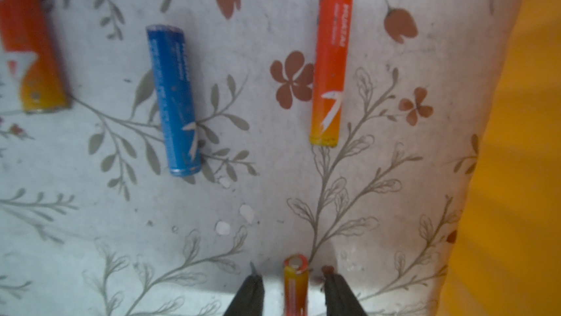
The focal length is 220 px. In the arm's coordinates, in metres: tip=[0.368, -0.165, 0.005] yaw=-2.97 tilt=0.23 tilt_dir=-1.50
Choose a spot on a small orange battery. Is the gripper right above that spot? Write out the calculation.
Small orange battery: pixel (295, 315)
Where the gripper would land: (300, 286)
Gap right in the image ≈ -0.002 m
Gap up in the image ≈ -0.006 m
Image right, in the arm's axes = (cos(yaw), sin(yaw)) = (cos(-2.97), sin(-2.97)) = (-0.985, -0.171)
Image up, in the arm's axes = (-sin(yaw), cos(yaw)) = (0.171, -0.985)
Move = gap right · image right + gap up · image up = -0.002 · (-0.985, -0.171) + (-0.006) · (0.171, -0.985) = (0.001, 0.006) m
Goal = tip + move = (0.368, -0.165) + (0.001, 0.006) = (0.369, -0.159) m
Distance to move = √(0.001² + 0.006²) = 0.006 m
Lined up (within 0.02 m)? 0.006 < 0.02, so yes
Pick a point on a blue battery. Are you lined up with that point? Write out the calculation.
Blue battery: pixel (175, 99)
Where the gripper would land: (300, 286)
Gap right in the image ≈ -0.040 m
Gap up in the image ≈ 0.073 m
Image right, in the arm's axes = (cos(yaw), sin(yaw)) = (cos(-2.97), sin(-2.97)) = (-0.985, -0.171)
Image up, in the arm's axes = (-sin(yaw), cos(yaw)) = (0.171, -0.985)
Move = gap right · image right + gap up · image up = -0.040 · (-0.985, -0.171) + 0.073 · (0.171, -0.985) = (0.052, -0.065) m
Goal = tip + move = (0.368, -0.165) + (0.052, -0.065) = (0.420, -0.230) m
Distance to move = √(0.052² + (-0.065)²) = 0.083 m
Lined up (within 0.02 m)? 0.083 ≥ 0.02, so no
